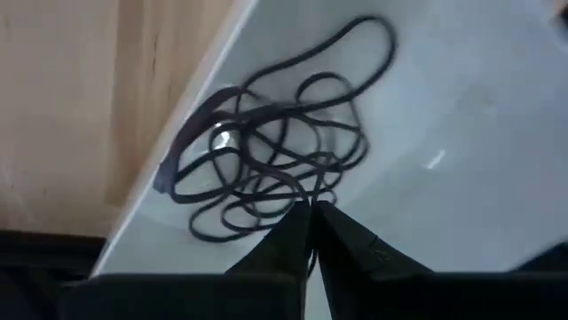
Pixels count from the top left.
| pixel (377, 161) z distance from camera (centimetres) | 17.3 |
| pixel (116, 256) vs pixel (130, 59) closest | pixel (130, 59) |
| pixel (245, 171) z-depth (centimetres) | 15.8 |
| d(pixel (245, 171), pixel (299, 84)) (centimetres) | 5.5 |
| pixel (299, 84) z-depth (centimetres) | 13.5 |
